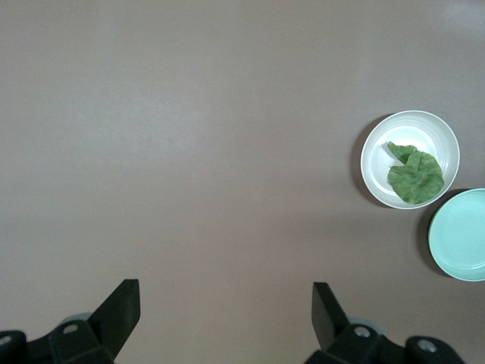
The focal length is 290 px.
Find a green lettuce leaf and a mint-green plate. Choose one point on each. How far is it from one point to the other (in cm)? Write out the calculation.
Green lettuce leaf: at (417, 181), depth ≈ 60.3 cm
Mint-green plate: at (457, 229), depth ≈ 61.9 cm
Gap across the image ≈ 14.0 cm
Depth gap = 61.9 − 60.3 = 1.6 cm
Distance = √(gap across the image² + depth gap²) = √(14.0² + 1.6²) = 14.1 cm
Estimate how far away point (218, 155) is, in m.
0.61
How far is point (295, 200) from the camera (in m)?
0.62
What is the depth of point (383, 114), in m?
0.60
